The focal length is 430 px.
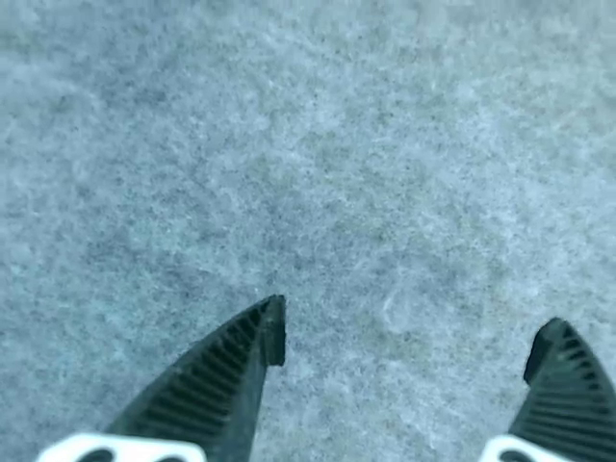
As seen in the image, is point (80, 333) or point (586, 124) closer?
point (80, 333)

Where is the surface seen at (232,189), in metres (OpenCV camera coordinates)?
(-0.028, -0.014, 0.143)

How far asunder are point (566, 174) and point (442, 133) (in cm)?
4.5

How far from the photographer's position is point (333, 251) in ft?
0.464

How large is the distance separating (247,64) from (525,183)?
10.4 cm

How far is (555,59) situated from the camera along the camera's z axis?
0.527 feet

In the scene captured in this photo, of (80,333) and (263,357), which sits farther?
(80,333)

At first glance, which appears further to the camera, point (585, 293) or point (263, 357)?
point (585, 293)

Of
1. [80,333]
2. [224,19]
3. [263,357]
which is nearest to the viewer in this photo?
[263,357]

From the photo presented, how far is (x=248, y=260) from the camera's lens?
0.140m

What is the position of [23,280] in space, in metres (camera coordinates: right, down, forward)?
(-0.092, 0.015, 0.136)

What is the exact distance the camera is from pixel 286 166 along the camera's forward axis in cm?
14.5

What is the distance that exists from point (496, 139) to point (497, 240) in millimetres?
36

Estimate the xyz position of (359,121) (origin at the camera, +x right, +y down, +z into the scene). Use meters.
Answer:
(0.014, -0.038, 0.150)

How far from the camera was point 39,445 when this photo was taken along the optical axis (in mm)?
128

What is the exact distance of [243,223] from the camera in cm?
14.1

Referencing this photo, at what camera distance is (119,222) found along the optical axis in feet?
0.459

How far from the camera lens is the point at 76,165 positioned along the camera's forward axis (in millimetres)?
143

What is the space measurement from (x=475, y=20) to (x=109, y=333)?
16.6 cm

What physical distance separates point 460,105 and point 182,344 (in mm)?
123

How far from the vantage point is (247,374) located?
0.312 feet

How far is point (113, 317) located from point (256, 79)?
3.58 inches

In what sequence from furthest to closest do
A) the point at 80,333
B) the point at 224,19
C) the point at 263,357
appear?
the point at 224,19
the point at 80,333
the point at 263,357
